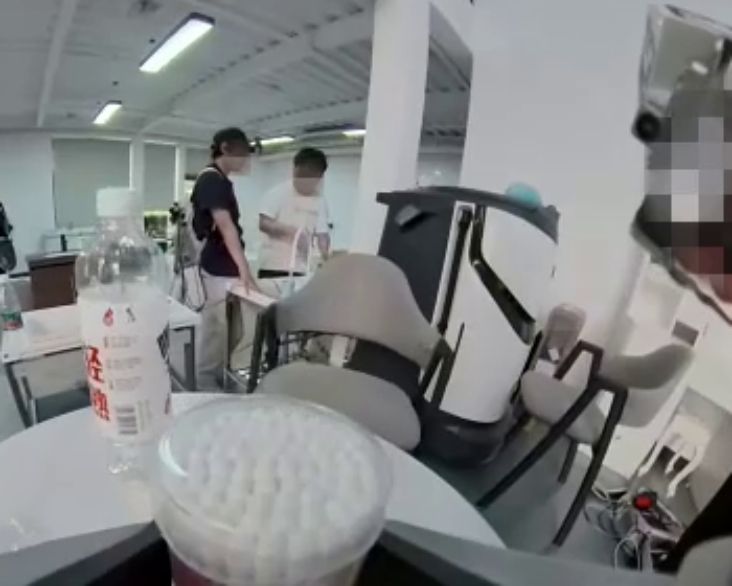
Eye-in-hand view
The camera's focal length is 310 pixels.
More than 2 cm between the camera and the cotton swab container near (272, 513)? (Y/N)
Y
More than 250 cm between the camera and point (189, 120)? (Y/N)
Y
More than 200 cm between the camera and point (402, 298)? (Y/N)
N
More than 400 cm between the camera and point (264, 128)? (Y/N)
Y
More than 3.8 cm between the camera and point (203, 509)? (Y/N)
Y
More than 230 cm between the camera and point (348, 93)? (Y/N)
Y
